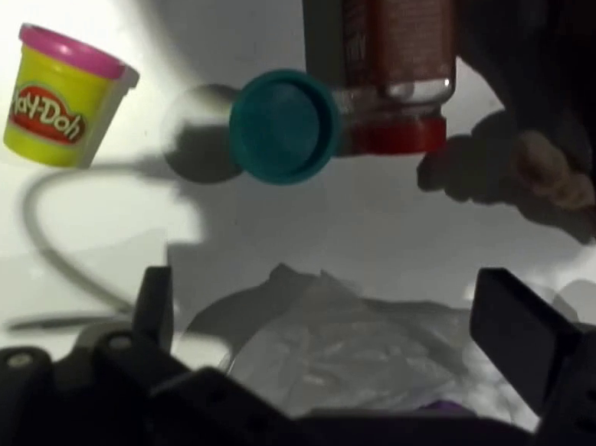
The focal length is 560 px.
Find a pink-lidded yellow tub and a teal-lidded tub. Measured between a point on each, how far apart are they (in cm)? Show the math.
Pink-lidded yellow tub: at (57, 102), depth ≈ 25.2 cm
Teal-lidded tub: at (284, 125), depth ≈ 25.4 cm
Gap in the image plane ≈ 10.3 cm
Depth gap = 25.4 − 25.2 = 0.2 cm
Straight-line distance = √(gap in the image plane² + depth gap²) = √(10.3² + 0.2²) = 10.3 cm
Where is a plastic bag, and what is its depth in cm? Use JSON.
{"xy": [340, 343], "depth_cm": 30.1}
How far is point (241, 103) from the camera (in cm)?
25.0
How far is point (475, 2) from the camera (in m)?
0.30
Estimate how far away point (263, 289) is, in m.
0.32
